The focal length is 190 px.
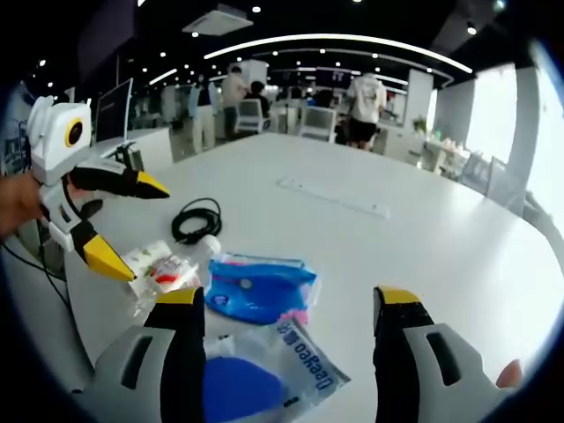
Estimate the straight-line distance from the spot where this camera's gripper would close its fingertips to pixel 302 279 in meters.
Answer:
0.09

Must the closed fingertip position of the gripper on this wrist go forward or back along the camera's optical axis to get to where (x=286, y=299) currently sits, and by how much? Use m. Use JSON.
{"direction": "forward", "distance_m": 0.080}

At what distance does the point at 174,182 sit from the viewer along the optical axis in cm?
49.7

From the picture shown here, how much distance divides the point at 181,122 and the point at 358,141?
4417mm

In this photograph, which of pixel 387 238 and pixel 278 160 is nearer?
pixel 387 238

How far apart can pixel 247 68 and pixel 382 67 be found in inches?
146.48

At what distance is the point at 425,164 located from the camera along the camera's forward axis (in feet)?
8.81

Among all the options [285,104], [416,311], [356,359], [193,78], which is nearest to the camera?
[416,311]

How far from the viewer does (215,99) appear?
2874mm

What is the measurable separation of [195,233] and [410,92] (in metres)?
5.84

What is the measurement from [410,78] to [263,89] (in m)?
4.21

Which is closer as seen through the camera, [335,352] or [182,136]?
[335,352]

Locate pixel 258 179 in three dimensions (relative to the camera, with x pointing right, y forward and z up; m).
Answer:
(-0.077, 0.527, 0.081)

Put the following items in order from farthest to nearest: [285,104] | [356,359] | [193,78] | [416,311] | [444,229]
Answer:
[193,78]
[285,104]
[444,229]
[356,359]
[416,311]

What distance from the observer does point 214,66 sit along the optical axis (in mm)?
3985

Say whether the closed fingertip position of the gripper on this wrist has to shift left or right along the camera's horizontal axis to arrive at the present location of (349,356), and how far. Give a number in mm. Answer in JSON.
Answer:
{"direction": "right", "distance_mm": 61}

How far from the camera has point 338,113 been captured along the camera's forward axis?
7.711ft

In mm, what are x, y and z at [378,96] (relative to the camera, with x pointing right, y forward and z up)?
(1256, 1978, 1507)

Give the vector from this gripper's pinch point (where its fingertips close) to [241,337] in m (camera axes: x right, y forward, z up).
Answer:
(-0.058, 0.035, -0.084)

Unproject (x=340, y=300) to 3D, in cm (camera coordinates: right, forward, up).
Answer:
(7.4, 22.2, -12.5)

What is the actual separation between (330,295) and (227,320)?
138 mm

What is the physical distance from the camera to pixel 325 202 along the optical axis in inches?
17.17

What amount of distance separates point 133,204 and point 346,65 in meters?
5.63

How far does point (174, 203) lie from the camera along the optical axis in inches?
15.92

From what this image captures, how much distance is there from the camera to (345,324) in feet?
0.63

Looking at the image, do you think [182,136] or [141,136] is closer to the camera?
[141,136]

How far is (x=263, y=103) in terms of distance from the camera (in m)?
2.61
